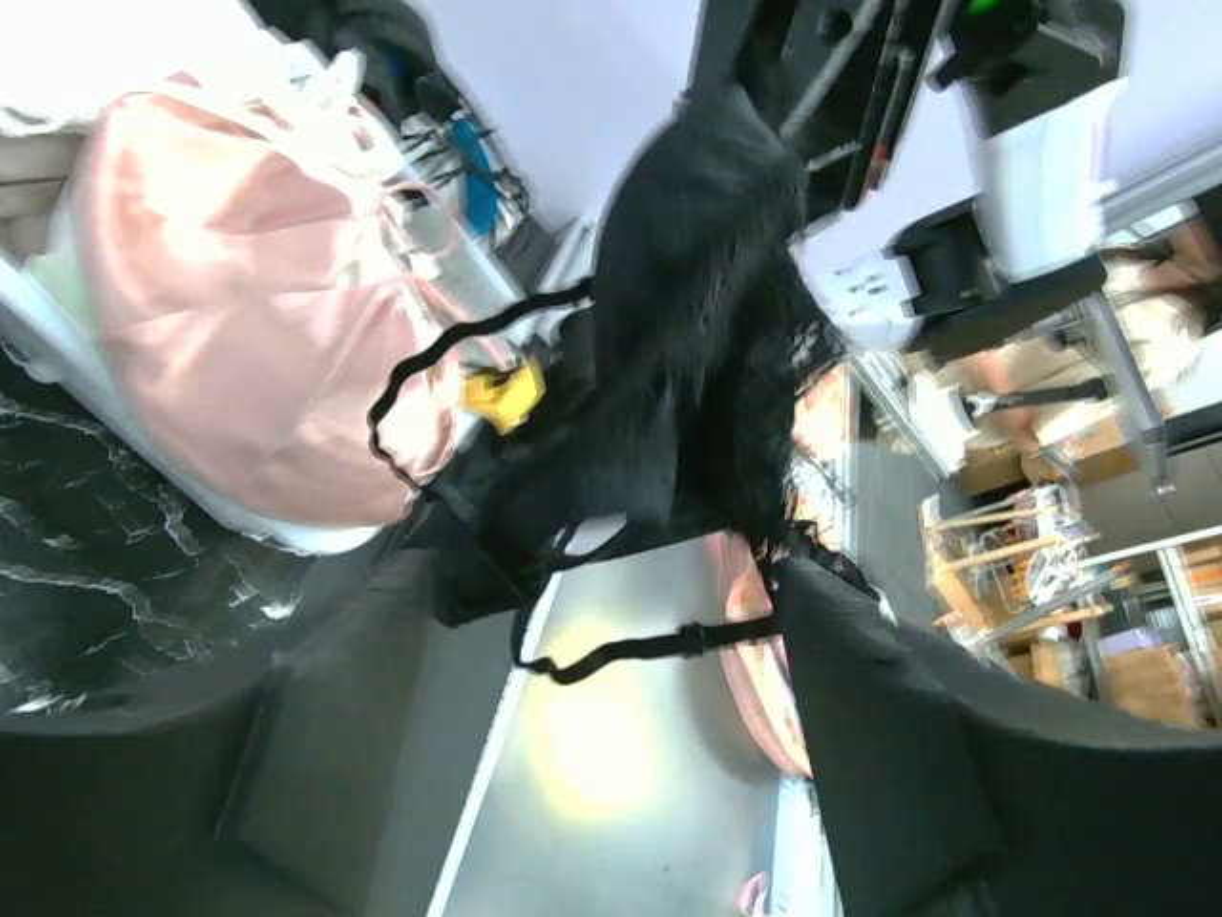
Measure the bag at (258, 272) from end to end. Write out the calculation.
Actual size ≈ 23.2 cm
Opposite edges: (183, 76), (355, 525)
Apparent size = √((355 − 183)² + (525 − 76)²) = 481 px
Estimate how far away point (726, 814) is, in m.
0.657
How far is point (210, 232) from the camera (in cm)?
35.6
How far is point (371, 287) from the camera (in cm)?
36.5
